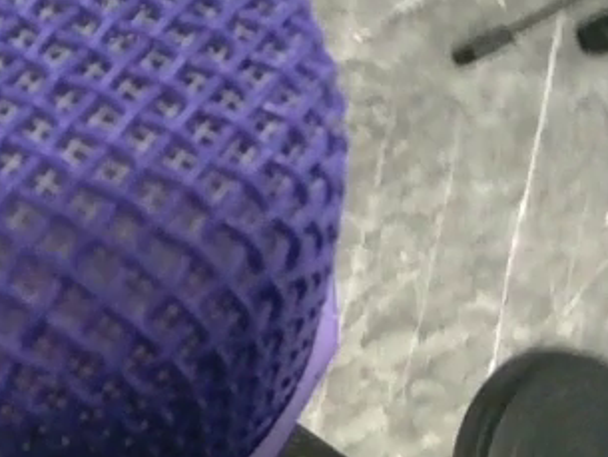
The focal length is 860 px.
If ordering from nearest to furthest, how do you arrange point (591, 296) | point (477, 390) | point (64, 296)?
point (64, 296), point (477, 390), point (591, 296)

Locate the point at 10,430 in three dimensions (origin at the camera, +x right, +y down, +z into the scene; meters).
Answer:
(-0.023, 0.016, 0.064)

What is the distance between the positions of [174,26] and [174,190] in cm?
1.4

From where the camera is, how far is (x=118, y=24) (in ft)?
0.223

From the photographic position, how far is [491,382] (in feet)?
1.217

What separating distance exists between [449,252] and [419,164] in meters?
0.038

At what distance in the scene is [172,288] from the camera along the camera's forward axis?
66 millimetres

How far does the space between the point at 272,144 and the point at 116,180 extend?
0.013 metres

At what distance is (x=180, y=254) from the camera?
0.217ft

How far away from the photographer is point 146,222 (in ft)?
0.213

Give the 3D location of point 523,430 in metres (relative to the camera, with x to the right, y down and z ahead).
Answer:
(0.083, 0.079, 0.364)

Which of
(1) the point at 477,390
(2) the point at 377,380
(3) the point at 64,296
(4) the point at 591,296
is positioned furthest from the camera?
(4) the point at 591,296

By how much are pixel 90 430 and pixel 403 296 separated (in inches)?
11.48

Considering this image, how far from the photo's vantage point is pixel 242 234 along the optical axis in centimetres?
6.9

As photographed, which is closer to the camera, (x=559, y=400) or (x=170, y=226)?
(x=170, y=226)

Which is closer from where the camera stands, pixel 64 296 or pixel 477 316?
pixel 64 296

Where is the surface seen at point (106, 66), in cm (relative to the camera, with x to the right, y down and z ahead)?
(-1.6, -1.3, 6.7)

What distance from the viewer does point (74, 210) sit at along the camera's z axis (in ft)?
0.207

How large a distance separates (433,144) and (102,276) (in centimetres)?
31.4

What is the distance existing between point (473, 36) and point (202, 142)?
33.7cm

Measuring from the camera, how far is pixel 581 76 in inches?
16.52

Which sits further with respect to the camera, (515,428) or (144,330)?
(515,428)

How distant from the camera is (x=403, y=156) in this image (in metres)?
0.360
